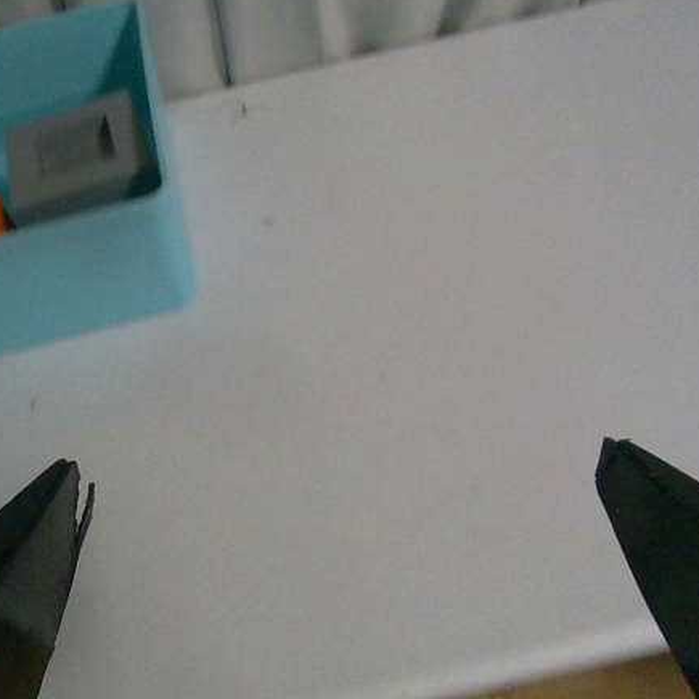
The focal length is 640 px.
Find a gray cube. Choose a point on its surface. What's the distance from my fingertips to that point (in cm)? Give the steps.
Where the fingertips would meet: at (311, 464), depth ≈ 10.0 cm
Gray cube: at (76, 159), depth ≈ 40.9 cm
Ahead = object depth - fingertip depth = 40.9 - 10.0 = 30.9 cm
Right of the fingertips ≈ -12.6 cm
Down from the fingertips ≈ -12.6 cm
Distance = √(ahead² + right² + down²) = √(30.9² + (-12.6)² + (-12.6)²) = 35.7 cm
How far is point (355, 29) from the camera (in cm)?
54.9
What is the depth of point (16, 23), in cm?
48.1
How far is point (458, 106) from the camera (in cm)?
50.8
